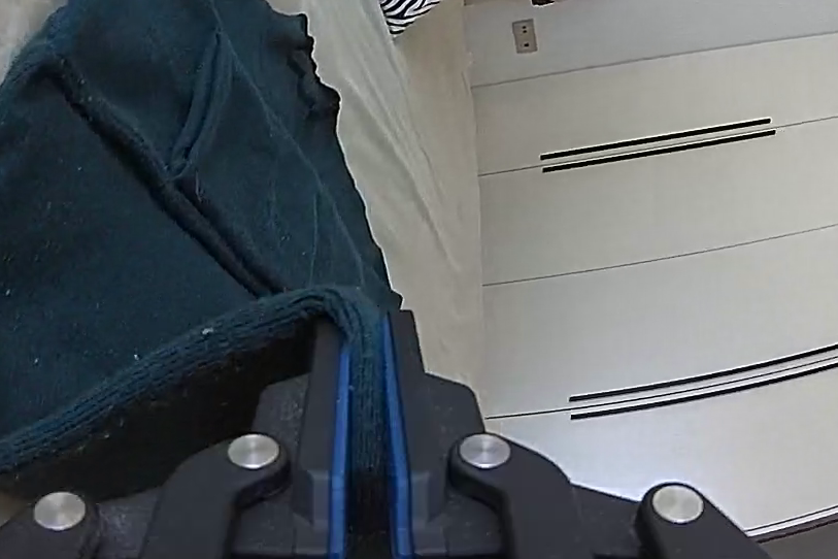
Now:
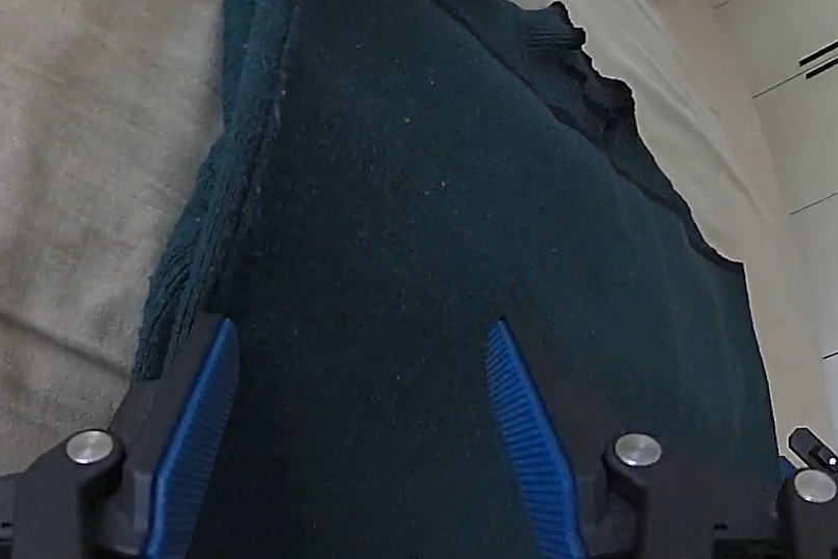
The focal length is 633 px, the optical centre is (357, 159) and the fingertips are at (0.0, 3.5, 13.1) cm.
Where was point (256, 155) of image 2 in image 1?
[78, 22]
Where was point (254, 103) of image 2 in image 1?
out of view
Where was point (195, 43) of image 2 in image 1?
out of view
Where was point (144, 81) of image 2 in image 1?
out of view
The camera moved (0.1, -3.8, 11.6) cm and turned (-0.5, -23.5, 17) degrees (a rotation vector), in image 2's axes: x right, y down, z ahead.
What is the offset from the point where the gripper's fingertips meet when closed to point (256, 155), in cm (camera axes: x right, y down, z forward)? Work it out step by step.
Same point in image 1: (78, 22)
Lens distortion: too large to triangulate
Estimated depth ≈ 15.6 cm
Right of the camera = (x - centre x) × depth / focal length = (256 - 357) × 15.6 / 633 = -2.5 cm
Down from the camera = (y - centre y) × depth / focal length = (155 - 159) × 15.6 / 633 = -0.1 cm
Offset = (right, down, depth) - fingertips = (-2.5, -0.1, 15.6) - (0.0, 3.5, 13.1) = (-2.5, -3.6, 2.5) cm
Between the fingers? no
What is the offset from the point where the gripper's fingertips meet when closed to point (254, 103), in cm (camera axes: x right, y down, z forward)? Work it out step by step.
Same point in image 1: out of view, so can't triangulate
Estimated depth ≈ 16.1 cm
Right of the camera = (x - centre x) × depth / focal length = (254 - 357) × 16.1 / 633 = -2.6 cm
Down from the camera = (y - centre y) × depth / focal length = (103 - 159) × 16.1 / 633 = -1.4 cm
Offset = (right, down, depth) - fingertips = (-2.6, -1.4, 16.1) - (0.0, 3.5, 13.1) = (-2.6, -4.9, 3.0) cm
Between the fingers? no
